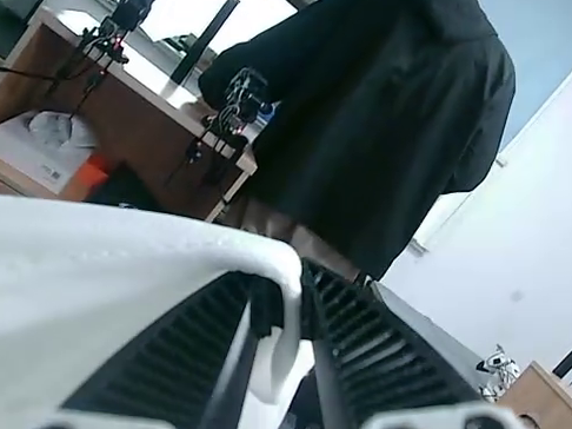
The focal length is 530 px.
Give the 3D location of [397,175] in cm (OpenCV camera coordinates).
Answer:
(26.1, -9.3, 123.0)

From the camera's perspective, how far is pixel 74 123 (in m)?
1.464

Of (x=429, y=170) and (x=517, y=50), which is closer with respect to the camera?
(x=429, y=170)

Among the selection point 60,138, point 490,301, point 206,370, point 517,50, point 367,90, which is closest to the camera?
point 206,370

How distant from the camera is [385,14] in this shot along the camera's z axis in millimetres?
1208

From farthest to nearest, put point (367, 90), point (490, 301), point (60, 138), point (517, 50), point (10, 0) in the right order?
1. point (490, 301)
2. point (517, 50)
3. point (10, 0)
4. point (60, 138)
5. point (367, 90)

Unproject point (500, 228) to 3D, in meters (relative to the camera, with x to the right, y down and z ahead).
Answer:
(1.043, 0.067, 2.527)

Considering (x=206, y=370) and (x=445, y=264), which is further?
(x=445, y=264)

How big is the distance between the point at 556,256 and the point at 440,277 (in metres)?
0.577

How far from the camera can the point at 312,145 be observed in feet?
4.105

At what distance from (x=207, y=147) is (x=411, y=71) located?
574 millimetres

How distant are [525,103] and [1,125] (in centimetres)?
199.5

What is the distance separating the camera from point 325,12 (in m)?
1.315

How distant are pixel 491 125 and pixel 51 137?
1135 mm

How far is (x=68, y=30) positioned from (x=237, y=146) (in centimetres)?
49.1

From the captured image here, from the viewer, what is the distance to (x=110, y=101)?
150.9cm

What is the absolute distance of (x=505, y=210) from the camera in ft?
8.202

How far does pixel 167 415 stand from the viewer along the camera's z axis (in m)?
0.084

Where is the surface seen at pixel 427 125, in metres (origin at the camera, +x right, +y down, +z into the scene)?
(0.328, -0.205, 1.201)

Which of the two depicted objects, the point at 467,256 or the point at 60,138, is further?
the point at 467,256

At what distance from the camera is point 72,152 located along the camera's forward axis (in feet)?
4.834

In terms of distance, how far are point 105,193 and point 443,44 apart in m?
0.989

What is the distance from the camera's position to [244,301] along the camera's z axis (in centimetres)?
11.4
